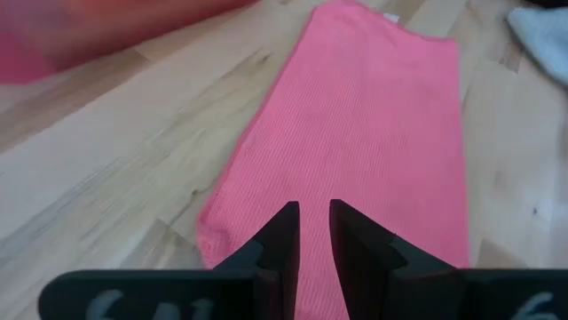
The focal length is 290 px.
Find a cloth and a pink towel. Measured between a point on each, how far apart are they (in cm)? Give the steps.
Cloth: pixel (539, 25), depth ≈ 34.7 cm
Pink towel: pixel (351, 137), depth ≈ 21.6 cm
Gap in the image plane ≈ 29.8 cm
Depth gap = 34.7 - 21.6 = 13.1 cm
Total distance = √(gap in the image plane² + depth gap²) = √(29.8² + 13.1²) = 32.6 cm
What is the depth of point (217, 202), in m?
0.17
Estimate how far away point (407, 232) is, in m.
0.18
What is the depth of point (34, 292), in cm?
12.8
